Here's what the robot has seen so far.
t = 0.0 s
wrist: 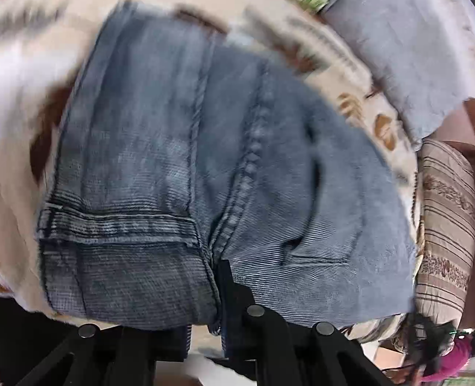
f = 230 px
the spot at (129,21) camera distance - 10.9 cm
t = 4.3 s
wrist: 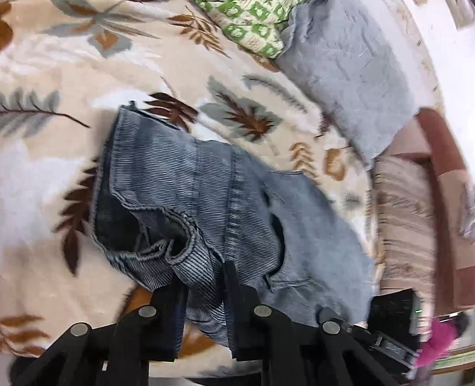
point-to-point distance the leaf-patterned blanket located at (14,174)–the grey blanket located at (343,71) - 69.8 cm
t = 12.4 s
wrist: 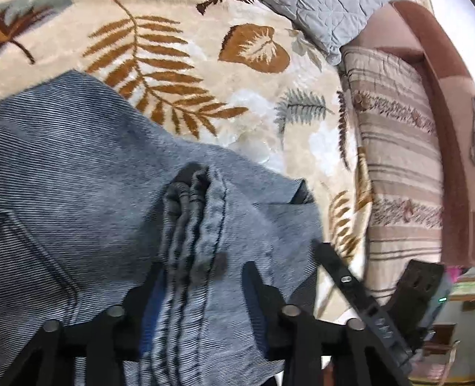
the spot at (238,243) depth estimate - 13.8 cm
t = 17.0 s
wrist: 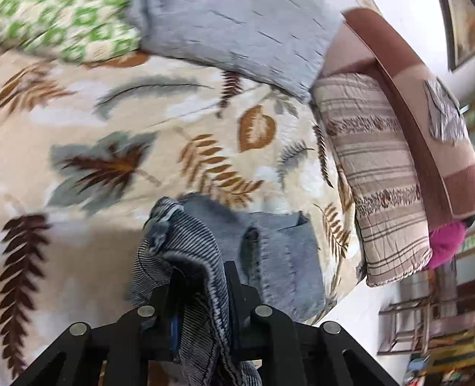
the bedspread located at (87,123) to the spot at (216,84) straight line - 31.2 cm
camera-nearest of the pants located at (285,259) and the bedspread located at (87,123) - the bedspread
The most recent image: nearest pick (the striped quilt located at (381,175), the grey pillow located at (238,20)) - the grey pillow
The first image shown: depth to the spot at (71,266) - 6.8 cm
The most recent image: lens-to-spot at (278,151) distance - 51.8 cm
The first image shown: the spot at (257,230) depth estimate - 13.0 cm
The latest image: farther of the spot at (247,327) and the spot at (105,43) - the spot at (105,43)
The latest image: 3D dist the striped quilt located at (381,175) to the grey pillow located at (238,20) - 60.0 cm
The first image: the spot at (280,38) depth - 25.2 cm
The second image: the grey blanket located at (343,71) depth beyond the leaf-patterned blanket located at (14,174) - 40.8 cm
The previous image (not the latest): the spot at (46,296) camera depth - 7.6 cm
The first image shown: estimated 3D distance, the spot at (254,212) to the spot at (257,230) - 1.1 cm
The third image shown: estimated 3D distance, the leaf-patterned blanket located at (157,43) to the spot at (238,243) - 19.2 cm
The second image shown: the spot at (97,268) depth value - 13.9 cm
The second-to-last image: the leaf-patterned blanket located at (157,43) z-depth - 17.2 cm
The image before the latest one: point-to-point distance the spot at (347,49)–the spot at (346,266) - 64.4 cm
